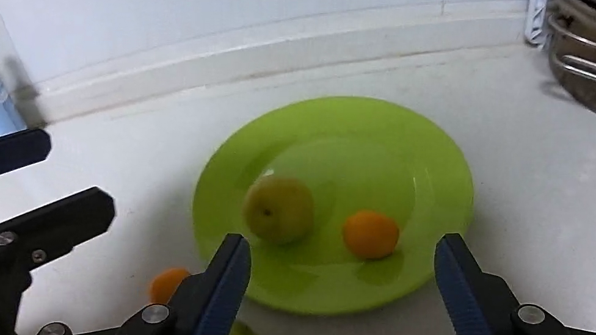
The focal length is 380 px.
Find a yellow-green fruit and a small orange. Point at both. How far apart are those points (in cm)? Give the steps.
Yellow-green fruit: pixel (277, 207), depth ≈ 24.1 cm
Small orange: pixel (369, 232), depth ≈ 24.0 cm
Gap in the image plane ≈ 6.2 cm
Depth gap = 24.1 − 24.0 = 0.1 cm
Straight-line distance = √(gap in the image plane² + depth gap²) = √(6.2² + 0.1²) = 6.2 cm
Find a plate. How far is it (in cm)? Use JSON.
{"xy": [359, 152], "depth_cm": 33.5}
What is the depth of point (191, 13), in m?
0.41
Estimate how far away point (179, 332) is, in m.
0.07
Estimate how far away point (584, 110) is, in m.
0.36
